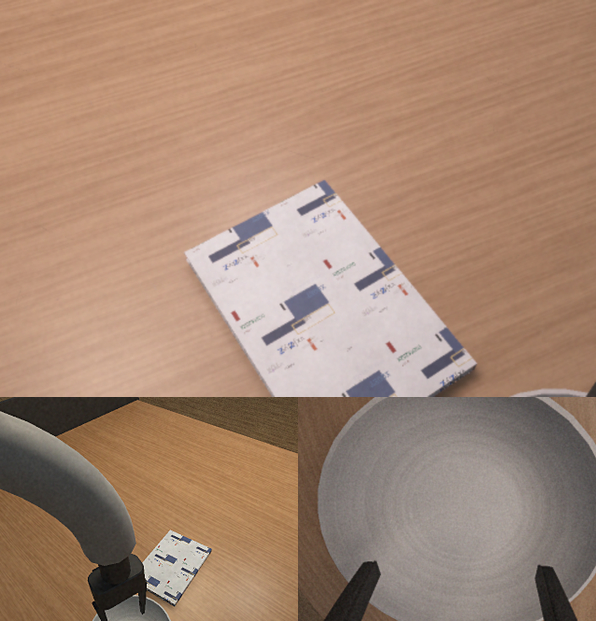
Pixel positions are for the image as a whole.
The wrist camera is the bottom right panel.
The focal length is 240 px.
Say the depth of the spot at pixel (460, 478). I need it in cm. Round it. 15
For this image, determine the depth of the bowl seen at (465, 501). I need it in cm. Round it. 16
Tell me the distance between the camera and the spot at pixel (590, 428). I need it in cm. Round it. 13
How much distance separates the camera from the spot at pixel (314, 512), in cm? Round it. 19
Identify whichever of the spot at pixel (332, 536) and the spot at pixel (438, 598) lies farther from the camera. spot at pixel (438, 598)
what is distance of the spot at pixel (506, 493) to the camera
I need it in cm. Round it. 15
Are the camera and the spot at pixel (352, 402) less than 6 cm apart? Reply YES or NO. NO
